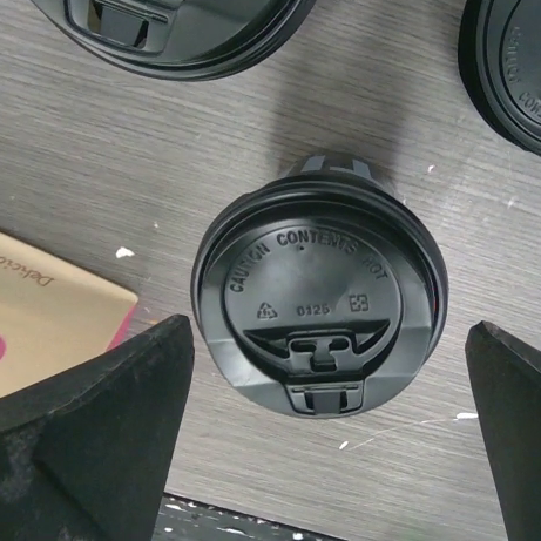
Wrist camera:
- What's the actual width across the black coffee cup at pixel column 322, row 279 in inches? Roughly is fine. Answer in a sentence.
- The black coffee cup at pixel column 322, row 279 is approximately 3 inches in width.
